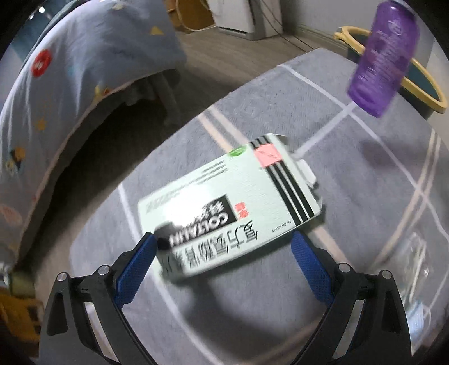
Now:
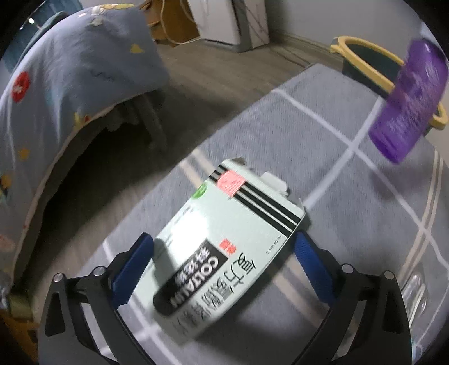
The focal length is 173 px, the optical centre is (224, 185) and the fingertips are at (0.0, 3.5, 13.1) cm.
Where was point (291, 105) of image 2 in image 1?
[294, 76]
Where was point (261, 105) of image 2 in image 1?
[268, 75]
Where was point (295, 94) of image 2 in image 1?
[298, 68]
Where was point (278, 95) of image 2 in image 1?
[283, 68]
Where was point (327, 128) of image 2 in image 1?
[324, 95]
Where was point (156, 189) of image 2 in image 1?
[174, 137]
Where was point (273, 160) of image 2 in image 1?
[275, 113]
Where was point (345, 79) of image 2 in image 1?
[345, 61]
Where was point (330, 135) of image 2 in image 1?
[327, 100]
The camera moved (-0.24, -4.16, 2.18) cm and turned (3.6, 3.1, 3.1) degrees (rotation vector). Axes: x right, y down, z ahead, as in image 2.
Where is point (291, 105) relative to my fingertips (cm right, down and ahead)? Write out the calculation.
In image 1: (294, 76)
Lens distortion: too large to triangulate
Depth: about 16.0 cm
Right of the camera: about 7.1 cm
Down from the camera: about -8.4 cm
Offset = (right, down, depth) - fingertips = (7.1, -8.4, 16.0) - (0.0, 3.5, 13.1) = (7.1, -11.9, 2.9) cm
Would closing now pinch that exact spot? no
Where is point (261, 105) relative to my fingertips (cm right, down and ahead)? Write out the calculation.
In image 1: (268, 75)
Lens distortion: too large to triangulate
Depth: about 16.7 cm
Right of the camera: about 3.9 cm
Down from the camera: about -8.5 cm
Offset = (right, down, depth) - fingertips = (3.9, -8.5, 16.7) - (0.0, 3.5, 13.1) = (3.9, -12.0, 3.6) cm
Would closing now pinch that exact spot? no
